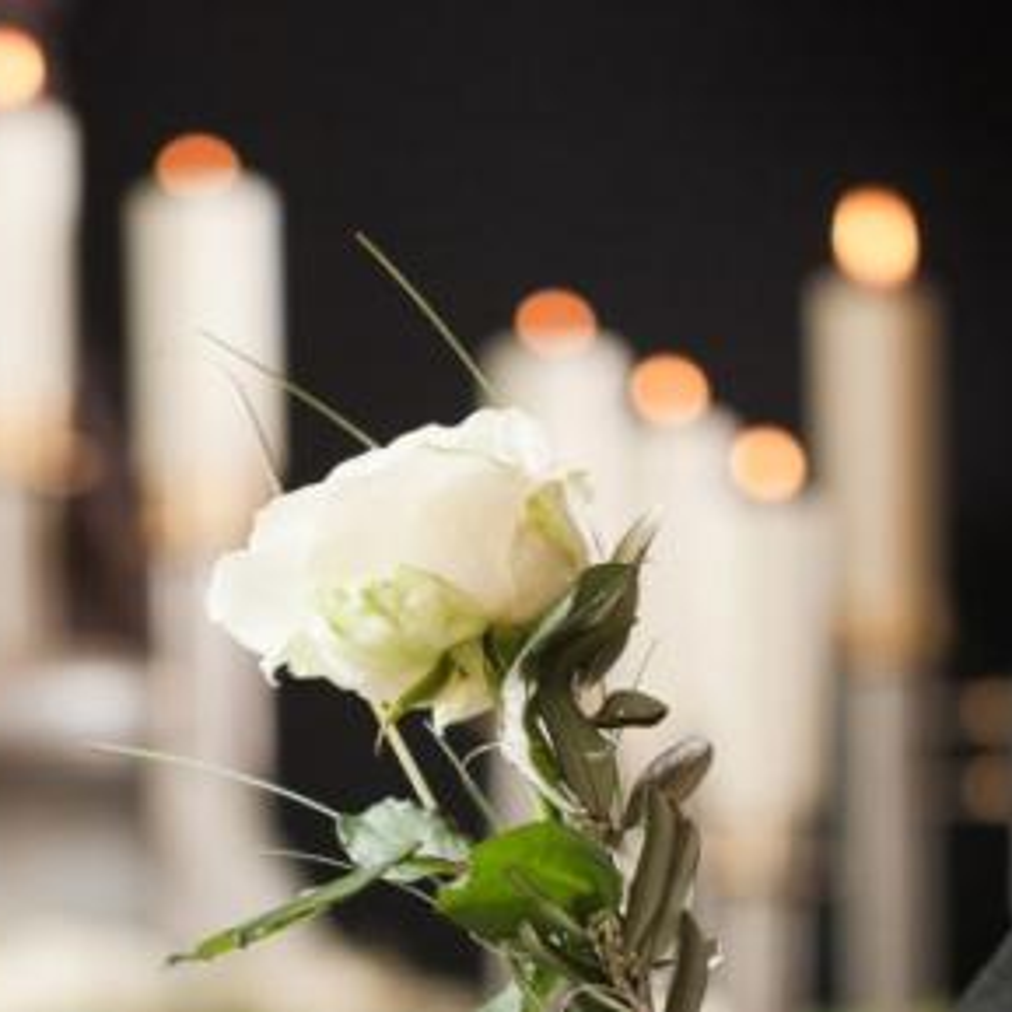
With the gripper opened to 0.2 metres, will the white rose at x=407, y=562 fit between the fingers?
(A) Yes
(B) No
Answer: (A) Yes
If I'm looking through this camera, how far away is the green leaf at x=288, y=912?
(A) 1.4 metres
(B) 0.8 metres
(C) 0.5 metres
Answer: (A) 1.4 metres
At what distance from the camera does the white rose at x=407, y=562 appear?
(A) 2.3 metres
(B) 1.4 metres
(C) 0.8 metres
Answer: (B) 1.4 metres
